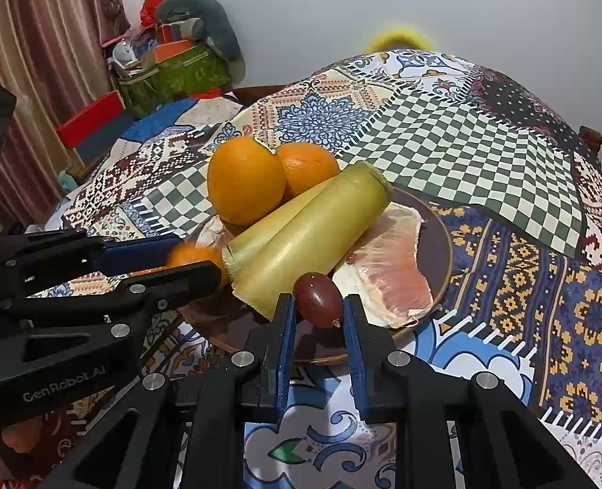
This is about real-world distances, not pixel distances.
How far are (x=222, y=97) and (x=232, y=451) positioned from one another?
3.333 ft

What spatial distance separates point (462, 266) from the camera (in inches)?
6.91

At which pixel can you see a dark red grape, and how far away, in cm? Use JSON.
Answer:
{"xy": [318, 299], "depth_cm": 11.7}

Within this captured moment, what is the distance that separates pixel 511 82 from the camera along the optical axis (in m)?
0.338

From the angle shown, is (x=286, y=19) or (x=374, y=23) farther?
(x=286, y=19)

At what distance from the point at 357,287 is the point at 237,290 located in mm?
63

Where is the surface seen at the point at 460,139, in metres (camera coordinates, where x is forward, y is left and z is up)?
(0.280, -0.181, 0.118)

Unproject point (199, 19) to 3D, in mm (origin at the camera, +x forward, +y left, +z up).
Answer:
(1113, 549, 1163)

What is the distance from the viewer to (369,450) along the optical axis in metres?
0.110

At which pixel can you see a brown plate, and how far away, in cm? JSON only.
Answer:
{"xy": [442, 247], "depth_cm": 17.0}

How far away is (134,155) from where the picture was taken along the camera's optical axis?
13.38 inches

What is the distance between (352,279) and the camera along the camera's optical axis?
0.155m

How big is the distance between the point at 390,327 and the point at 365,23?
134.0cm

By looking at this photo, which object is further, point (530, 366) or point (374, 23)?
point (374, 23)

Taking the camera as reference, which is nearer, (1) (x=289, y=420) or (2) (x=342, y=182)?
(1) (x=289, y=420)

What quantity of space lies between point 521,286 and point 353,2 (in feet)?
4.355

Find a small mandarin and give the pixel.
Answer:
[190,258]

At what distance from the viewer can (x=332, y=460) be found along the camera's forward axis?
0.111 metres

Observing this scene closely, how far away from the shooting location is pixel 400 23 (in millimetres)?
914

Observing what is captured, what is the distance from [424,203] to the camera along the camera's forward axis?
0.212 meters
